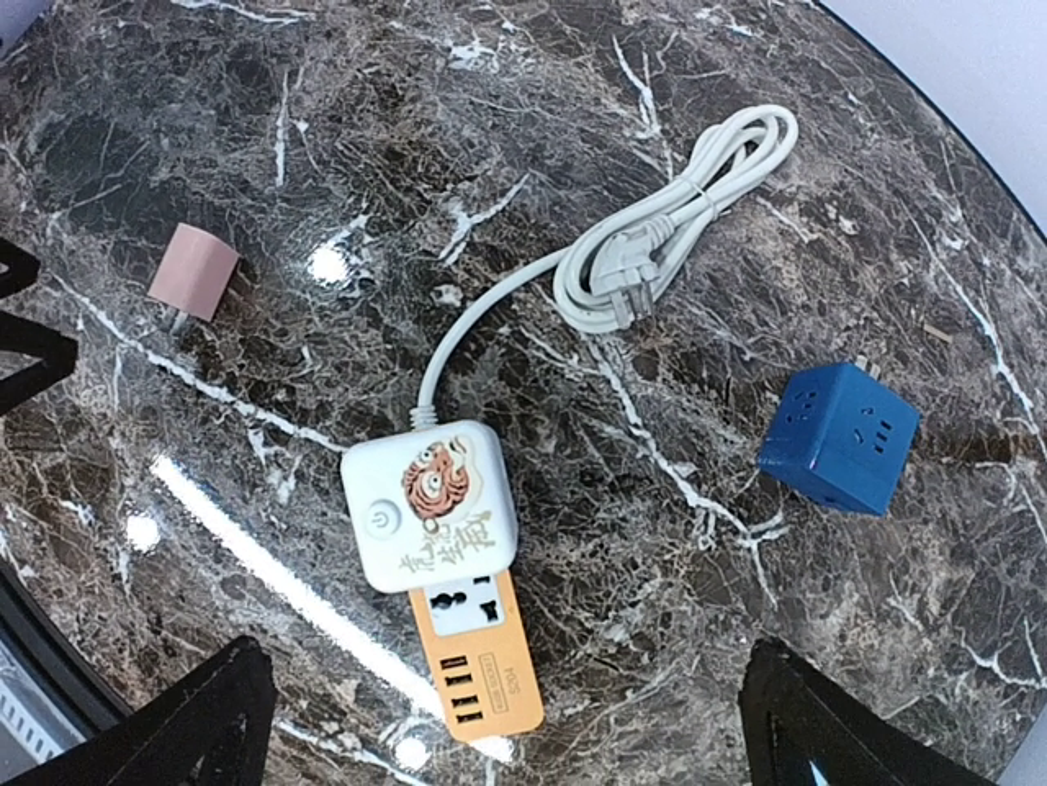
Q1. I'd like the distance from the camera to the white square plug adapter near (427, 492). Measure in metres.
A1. approx. 0.194 metres

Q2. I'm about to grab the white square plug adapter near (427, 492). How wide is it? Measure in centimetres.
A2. approx. 5.8 centimetres

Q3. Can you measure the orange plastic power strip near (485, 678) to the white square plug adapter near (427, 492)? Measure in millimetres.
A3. approx. 117 millimetres

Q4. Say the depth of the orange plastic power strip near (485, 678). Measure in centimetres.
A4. approx. 24.7 centimetres

